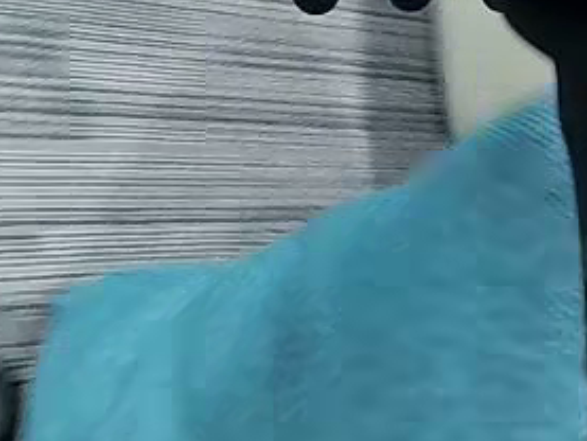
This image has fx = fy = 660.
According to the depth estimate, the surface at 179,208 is 562 mm from the camera.
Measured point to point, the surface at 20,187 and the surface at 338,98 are 285 mm apart.
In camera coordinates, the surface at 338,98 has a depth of 632 mm.
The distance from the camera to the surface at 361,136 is 629 mm.
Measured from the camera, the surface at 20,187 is 534 mm away.
